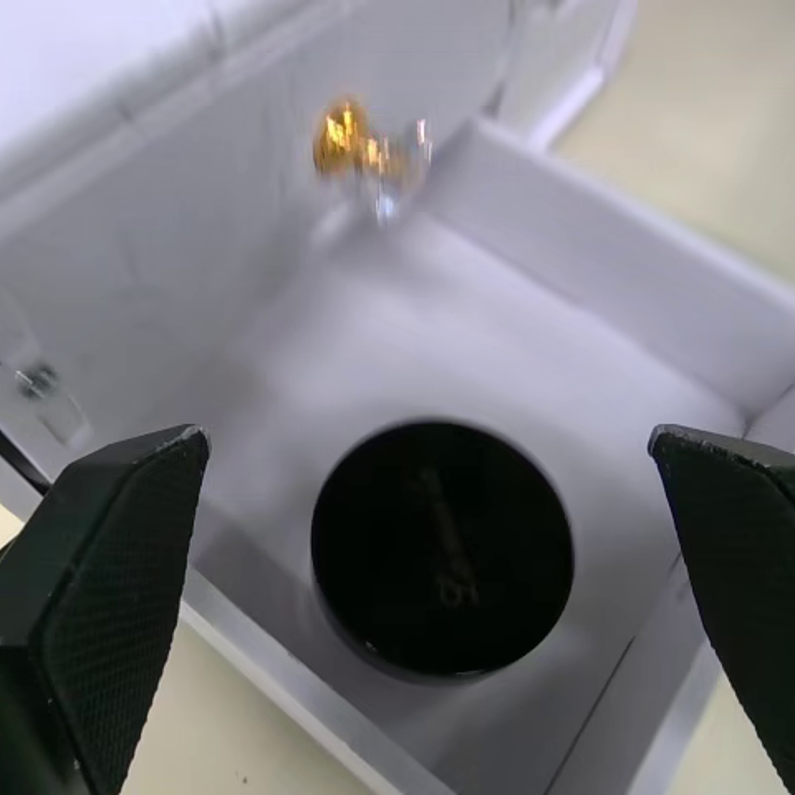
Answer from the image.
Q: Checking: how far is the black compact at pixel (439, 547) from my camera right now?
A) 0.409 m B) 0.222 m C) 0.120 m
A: C
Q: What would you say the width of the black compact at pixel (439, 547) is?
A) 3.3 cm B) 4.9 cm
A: B
